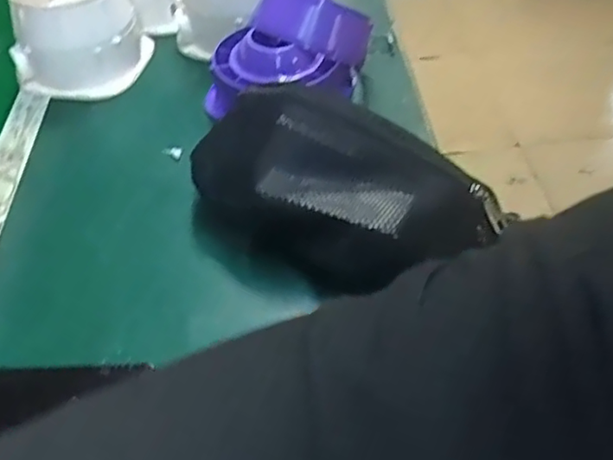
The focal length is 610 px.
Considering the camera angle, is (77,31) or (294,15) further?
(77,31)

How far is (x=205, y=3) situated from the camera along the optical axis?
0.677 meters

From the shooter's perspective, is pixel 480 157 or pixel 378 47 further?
pixel 480 157

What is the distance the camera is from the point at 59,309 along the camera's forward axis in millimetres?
526

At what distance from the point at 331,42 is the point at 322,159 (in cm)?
16.6

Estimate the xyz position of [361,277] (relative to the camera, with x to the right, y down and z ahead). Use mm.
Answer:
(40, 35, 448)

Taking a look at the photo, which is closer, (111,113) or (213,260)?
(213,260)

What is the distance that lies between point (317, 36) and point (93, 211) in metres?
0.270

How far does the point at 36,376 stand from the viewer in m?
0.423

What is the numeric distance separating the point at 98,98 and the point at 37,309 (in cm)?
26.4

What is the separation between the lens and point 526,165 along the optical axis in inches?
64.58

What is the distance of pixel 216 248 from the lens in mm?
496

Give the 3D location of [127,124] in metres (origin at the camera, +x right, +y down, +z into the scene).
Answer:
(-0.189, -0.111, 0.648)

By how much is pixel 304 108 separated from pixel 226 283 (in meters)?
0.153

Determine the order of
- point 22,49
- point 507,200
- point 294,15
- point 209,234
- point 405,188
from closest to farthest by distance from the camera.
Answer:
1. point 405,188
2. point 209,234
3. point 294,15
4. point 22,49
5. point 507,200

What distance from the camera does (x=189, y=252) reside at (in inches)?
20.20

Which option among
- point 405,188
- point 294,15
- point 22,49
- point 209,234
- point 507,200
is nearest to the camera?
point 405,188

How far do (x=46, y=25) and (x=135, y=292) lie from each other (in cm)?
31.7

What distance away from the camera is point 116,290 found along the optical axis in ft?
1.709

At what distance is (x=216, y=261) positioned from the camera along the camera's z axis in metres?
0.494

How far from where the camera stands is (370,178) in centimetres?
46.3

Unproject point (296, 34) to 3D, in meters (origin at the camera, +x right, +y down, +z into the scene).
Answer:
(-0.009, -0.186, 0.589)

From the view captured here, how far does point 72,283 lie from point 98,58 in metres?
0.266
